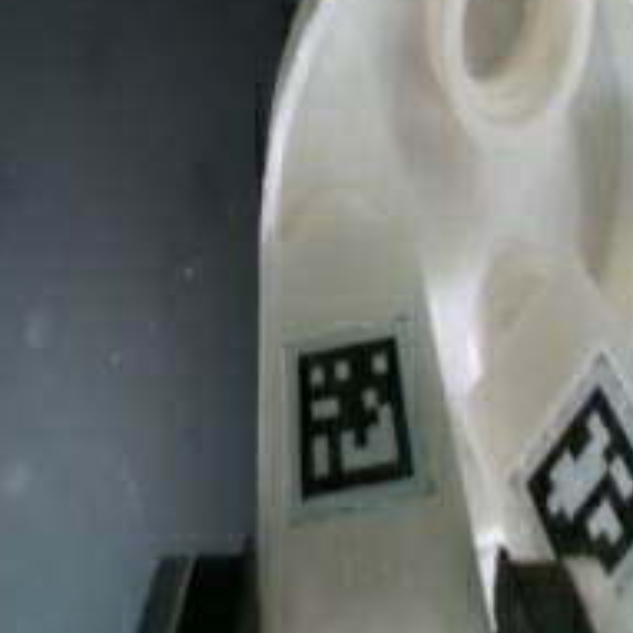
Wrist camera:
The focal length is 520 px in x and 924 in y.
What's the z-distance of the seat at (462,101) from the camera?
Looks like 11.5 centimeters.
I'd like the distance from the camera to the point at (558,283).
Looks like 12.1 centimeters.
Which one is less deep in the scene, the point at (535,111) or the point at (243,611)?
The point at (243,611), by the look of it.
